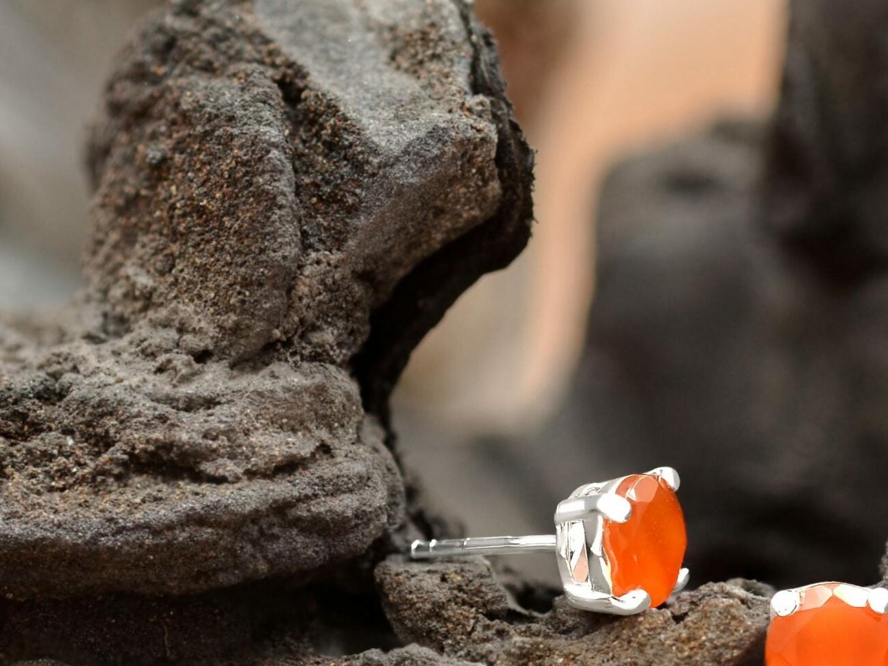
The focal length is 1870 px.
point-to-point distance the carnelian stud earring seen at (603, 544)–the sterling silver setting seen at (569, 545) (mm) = 2
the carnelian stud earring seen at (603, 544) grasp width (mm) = 6
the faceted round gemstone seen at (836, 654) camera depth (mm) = 80
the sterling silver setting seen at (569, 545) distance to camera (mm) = 86
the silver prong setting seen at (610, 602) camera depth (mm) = 84
